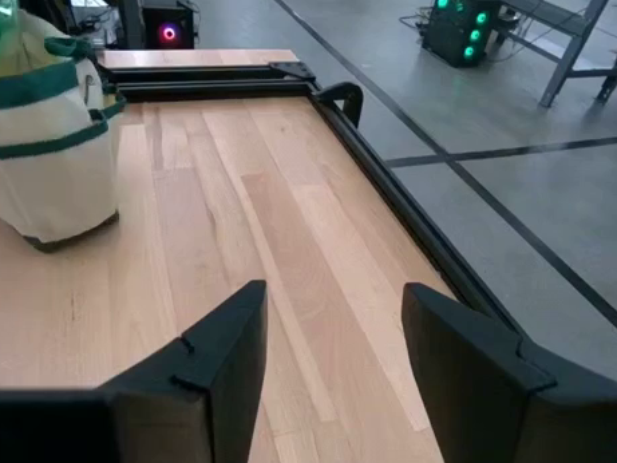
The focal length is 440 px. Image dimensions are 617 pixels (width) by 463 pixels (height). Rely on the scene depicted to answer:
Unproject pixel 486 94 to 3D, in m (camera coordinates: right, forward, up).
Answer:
(1.240, 3.032, 0.958)

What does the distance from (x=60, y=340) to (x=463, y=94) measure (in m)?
3.123

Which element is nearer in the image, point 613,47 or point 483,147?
point 483,147

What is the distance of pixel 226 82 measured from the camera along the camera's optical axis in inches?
24.70

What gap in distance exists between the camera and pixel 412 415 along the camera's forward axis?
0.301 m

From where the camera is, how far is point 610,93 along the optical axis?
10.624ft

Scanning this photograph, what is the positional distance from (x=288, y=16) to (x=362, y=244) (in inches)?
151.20

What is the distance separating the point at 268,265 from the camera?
39.0 cm

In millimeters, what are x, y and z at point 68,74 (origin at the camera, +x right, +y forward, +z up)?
(-166, 295, 109)

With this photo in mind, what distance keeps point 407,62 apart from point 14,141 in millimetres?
3421

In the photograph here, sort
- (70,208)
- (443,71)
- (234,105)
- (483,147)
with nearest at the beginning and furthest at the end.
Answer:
1. (70,208)
2. (234,105)
3. (483,147)
4. (443,71)

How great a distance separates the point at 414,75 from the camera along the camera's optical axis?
3.131 metres

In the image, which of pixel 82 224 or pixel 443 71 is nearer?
pixel 82 224

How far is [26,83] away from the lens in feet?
0.902

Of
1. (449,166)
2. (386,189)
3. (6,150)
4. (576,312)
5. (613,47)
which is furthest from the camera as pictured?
(613,47)

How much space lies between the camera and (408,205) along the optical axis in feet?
1.514

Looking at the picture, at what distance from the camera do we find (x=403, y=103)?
2.754 m

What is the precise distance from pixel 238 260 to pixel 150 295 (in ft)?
0.266

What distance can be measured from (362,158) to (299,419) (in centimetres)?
32.8

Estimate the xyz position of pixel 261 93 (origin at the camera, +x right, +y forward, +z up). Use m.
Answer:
(-0.070, 0.640, 0.206)

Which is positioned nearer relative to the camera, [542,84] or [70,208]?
[70,208]

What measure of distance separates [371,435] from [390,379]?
46mm

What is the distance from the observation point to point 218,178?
478 millimetres
